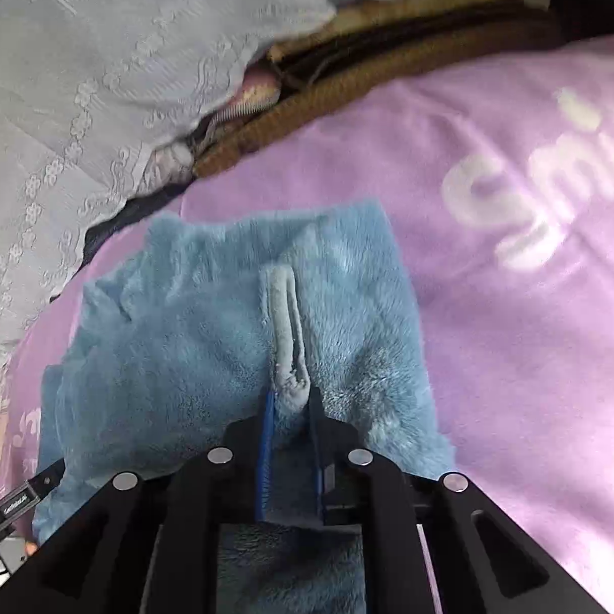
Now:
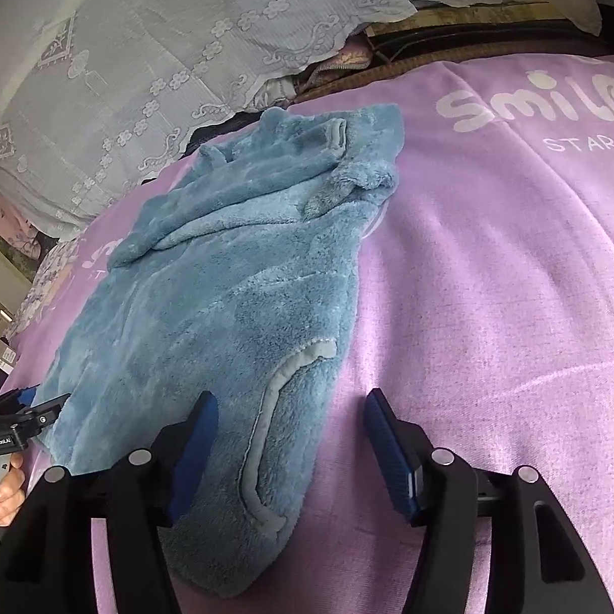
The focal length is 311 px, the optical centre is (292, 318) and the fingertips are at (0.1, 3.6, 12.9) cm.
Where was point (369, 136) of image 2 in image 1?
[355, 315]
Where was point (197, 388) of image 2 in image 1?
out of view
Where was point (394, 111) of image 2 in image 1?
[378, 226]
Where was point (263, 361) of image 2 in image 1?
out of view
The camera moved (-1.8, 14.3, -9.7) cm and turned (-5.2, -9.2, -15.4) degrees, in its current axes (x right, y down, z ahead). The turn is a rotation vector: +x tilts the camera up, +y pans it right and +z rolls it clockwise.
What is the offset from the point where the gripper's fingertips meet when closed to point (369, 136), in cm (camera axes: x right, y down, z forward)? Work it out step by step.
In image 1: (355, 315)
Lens distortion: too large to triangulate
Depth by eye ≈ 21.9 cm
Right of the camera ≈ 6.3 cm
Down from the camera ≈ -15.1 cm
From the fingertips = (right, down, depth) - fingertips = (6.3, -15.1, 21.9) - (0.1, 3.6, 12.9) = (6.2, -18.7, 9.0) cm
If I closed now, would that point be between the fingertips? no
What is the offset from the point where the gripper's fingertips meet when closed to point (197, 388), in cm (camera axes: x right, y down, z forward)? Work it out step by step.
In image 1: out of view, so can't triangulate
Depth by eye ≈ 14.1 cm
Right of the camera ≈ -4.5 cm
Down from the camera ≈ 3.3 cm
From the fingertips = (right, down, depth) - fingertips = (-4.5, 3.3, 14.1) - (0.1, 3.6, 12.9) = (-4.6, -0.3, 1.2) cm
If I closed now, would that point be between the fingertips? maybe
